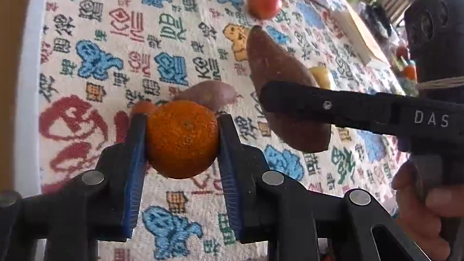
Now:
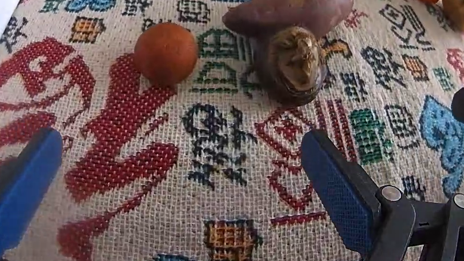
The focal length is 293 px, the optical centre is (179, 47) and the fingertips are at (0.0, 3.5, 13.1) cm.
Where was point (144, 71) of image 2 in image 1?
[137, 125]
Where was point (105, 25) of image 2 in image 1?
[105, 91]
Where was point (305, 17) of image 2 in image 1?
[210, 105]
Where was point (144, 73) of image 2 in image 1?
[133, 123]
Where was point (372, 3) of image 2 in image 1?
[247, 88]
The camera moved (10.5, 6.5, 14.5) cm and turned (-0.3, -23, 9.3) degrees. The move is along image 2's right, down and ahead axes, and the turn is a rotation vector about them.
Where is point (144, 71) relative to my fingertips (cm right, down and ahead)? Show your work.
In image 1: (137, 125)
Lens distortion: small
With the camera's turn undone = (137, 125) rotated by (0.3, 23, -9.3) degrees = (270, 122)
Shift in x = 270 − 144 = 126 px
Pixels from centre = 270 − 179 = 91 px
Depth = (focal length × move right − pixels from centre × move ahead) / shift = (293 × 10.5 − 91 × 14.5) / 126 = (3076.5 − 1319.5) / 126 = 1757 / 126 = 13.9 cm
Right of the camera = (x − centre x) × depth / focal length = (144 − 179) × 13.9 / 293 = -1.7 cm
Down from the camera = (y − centre y) × depth / focal length = (71 − 47) × 13.9 / 293 = 1.1 cm
From the fingertips = (right, down, depth) − fingertips = (-1.7, 1.1, 13.9) − (0.0, 3.5, 13.1) = (-1.7, -2.4, 0.8) cm
Between the fingers? no
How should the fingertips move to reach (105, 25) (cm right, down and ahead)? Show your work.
In image 1: (105, 91)
Lens distortion: small
With the camera's turn undone = (105, 91) rotated by (0.3, 23, -9.3) degrees = (232, 90)
Shift in x = 232 − 105 = 127 px
Pixels from centre = 232 − 179 = 53 px
Depth = (focal length × move right − pixels from centre × move ahead) / shift = (293 × 10.5 − 53 × 14.5) / 127 = (3076.5 − 768.5) / 127 = 2308 / 127 = 18.2 cm
Right of the camera = (x − centre x) × depth / focal length = (105 − 179) × 18.2 / 293 = -4.6 cm
Down from the camera = (y − centre y) × depth / focal length = (25 − 47) × 18.2 / 293 = -1.4 cm
From the fingertips = (right, down, depth) − fingertips = (-4.6, -1.4, 18.2) − (0.0, 3.5, 13.1) = (-4.6, -4.9, 5.1) cm
Between the fingers? no
